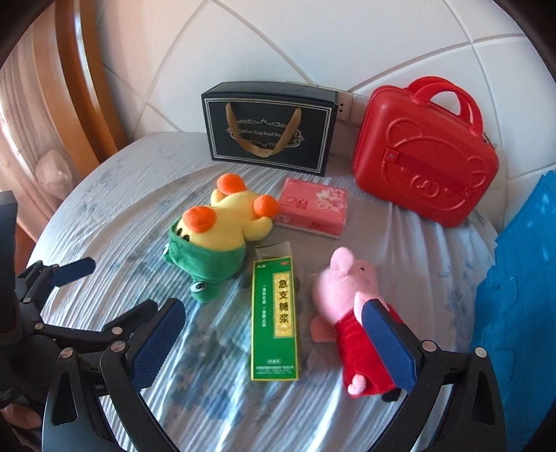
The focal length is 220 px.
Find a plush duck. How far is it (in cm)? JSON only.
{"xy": [207, 240], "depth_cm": 26.8}
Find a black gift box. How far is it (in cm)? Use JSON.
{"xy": [282, 124], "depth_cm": 38.2}
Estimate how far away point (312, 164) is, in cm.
44.7
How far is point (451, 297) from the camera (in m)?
0.295
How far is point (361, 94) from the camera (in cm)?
38.4
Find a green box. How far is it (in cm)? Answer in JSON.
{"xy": [273, 311], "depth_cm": 24.5}
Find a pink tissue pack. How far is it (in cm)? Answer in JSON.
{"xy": [311, 208], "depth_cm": 34.2}
